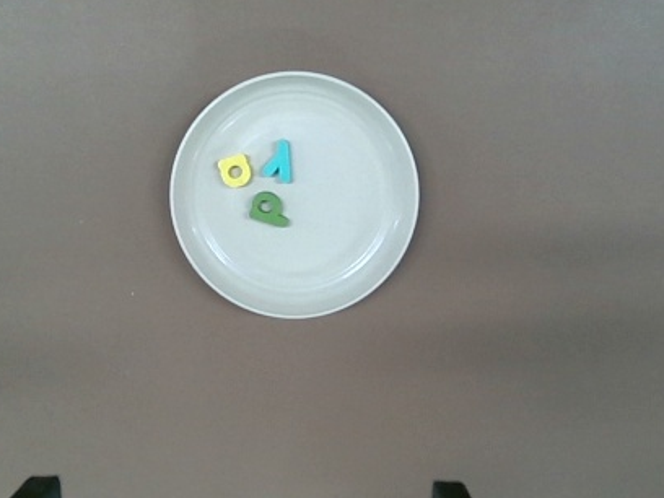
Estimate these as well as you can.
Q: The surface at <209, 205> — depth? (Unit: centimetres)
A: About 52cm.
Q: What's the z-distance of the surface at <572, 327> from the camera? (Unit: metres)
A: About 0.56m.
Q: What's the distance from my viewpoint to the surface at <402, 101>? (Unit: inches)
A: About 20in.
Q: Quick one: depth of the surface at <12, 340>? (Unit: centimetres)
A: About 54cm.
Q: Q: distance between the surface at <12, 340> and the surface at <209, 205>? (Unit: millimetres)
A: About 219mm.
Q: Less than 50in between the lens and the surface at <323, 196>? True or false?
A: True.
